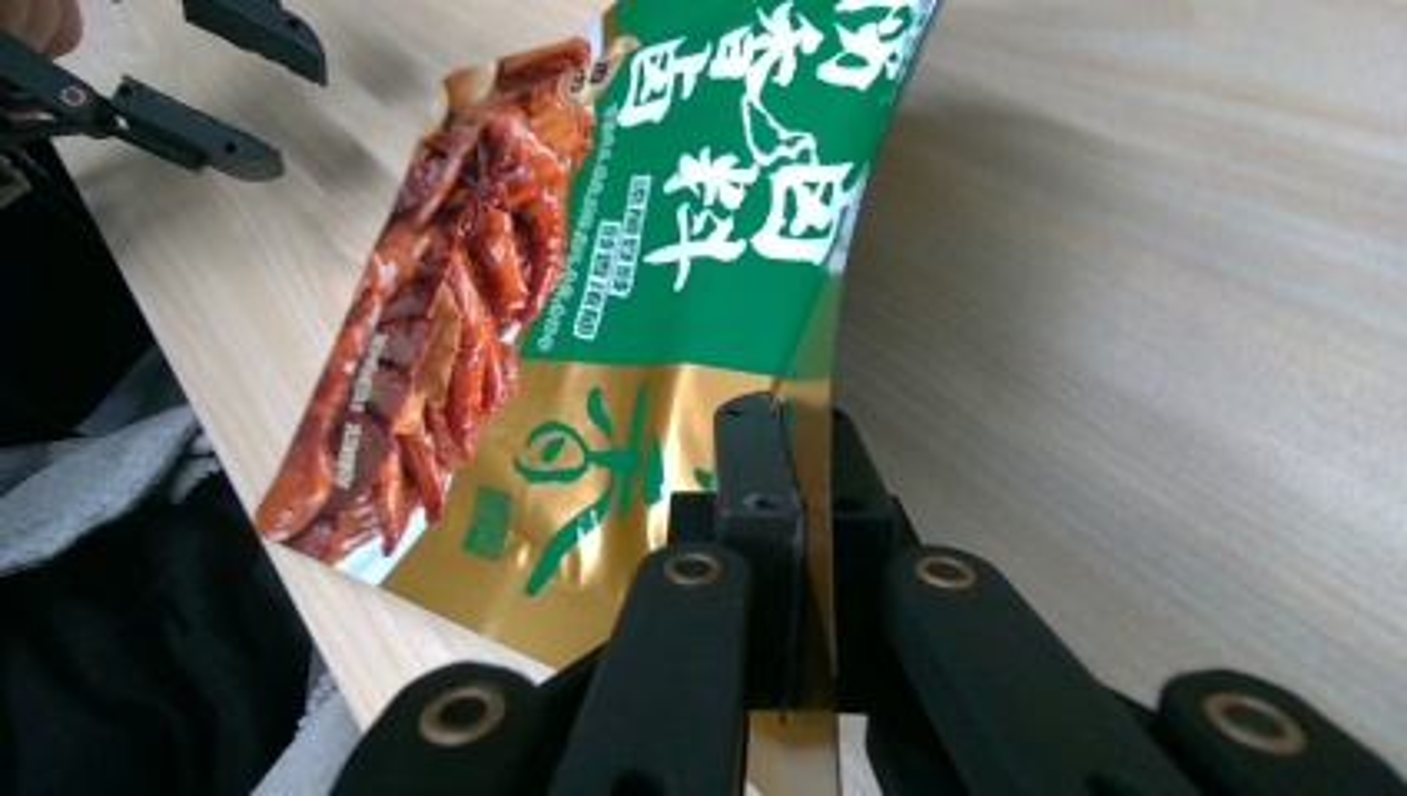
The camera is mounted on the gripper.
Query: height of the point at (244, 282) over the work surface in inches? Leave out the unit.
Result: 0.0
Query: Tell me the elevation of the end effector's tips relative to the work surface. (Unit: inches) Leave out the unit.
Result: 1.5
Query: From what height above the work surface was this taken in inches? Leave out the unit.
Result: 5.5
